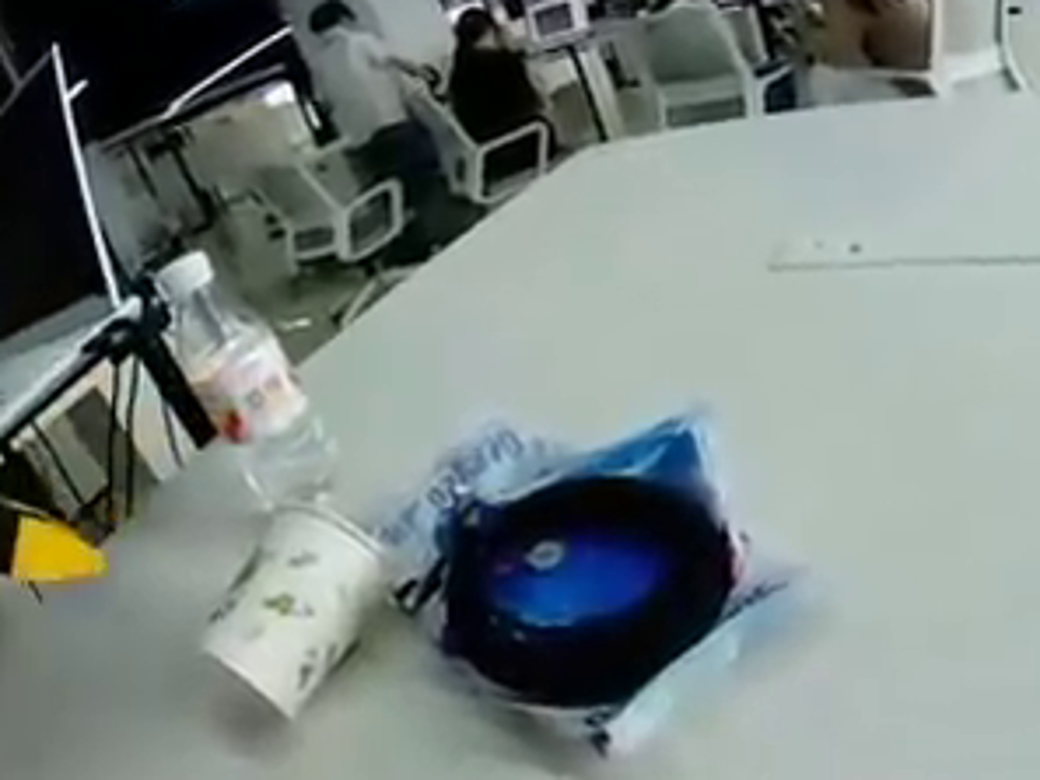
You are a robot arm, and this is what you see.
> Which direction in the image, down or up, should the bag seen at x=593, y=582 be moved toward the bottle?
up
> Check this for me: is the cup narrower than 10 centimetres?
yes
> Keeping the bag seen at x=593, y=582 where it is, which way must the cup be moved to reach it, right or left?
right
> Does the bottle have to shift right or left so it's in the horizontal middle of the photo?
right
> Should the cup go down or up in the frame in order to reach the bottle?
up
